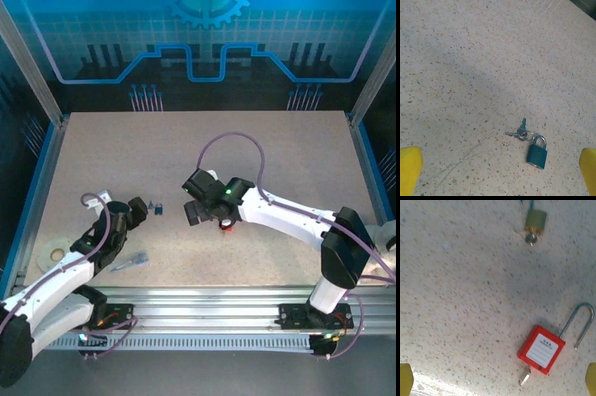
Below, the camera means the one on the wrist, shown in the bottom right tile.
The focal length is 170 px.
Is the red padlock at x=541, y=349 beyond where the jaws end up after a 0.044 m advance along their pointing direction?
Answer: yes
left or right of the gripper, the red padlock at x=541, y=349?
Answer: right
